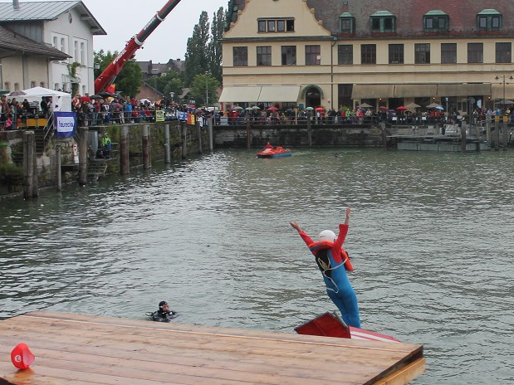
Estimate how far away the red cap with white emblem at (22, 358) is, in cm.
859.4
